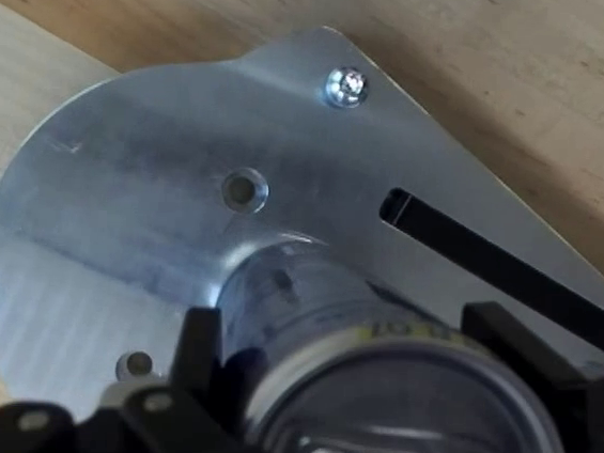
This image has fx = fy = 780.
[request] Say how much deeper the plate @ (107, 216) sits than the slim silver-rimmed metal can @ (390, 387).
a: 349 mm
b: 212 mm
c: 128 mm
[reply] c
[request] Check whether the point at (530, 343) lies at a greater depth than the point at (395, 234).
a: No
b: Yes
[reply] a
[request] What's the camera depth reading for the point at (547, 182)?
a: 300 mm
b: 422 mm
[reply] a
[request] How far apart, point to point, are the slim silver-rimmed metal can @ (390, 387) and the plate @ (107, 216)?
a: 242 mm
b: 153 mm
[reply] b
[request] Which of the point at (298, 325) or the point at (75, 194) is the shorter distance from the camera?
a: the point at (298, 325)
b: the point at (75, 194)
[reply] a
[request] Depth estimate for the point at (288, 42), please.
a: 263 mm
b: 483 mm
c: 143 mm
[reply] a
